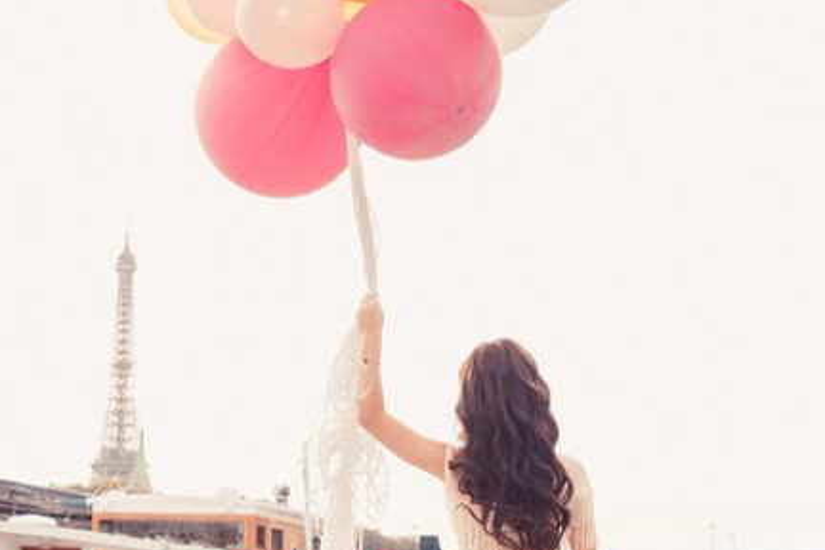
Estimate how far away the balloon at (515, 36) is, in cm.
494.1
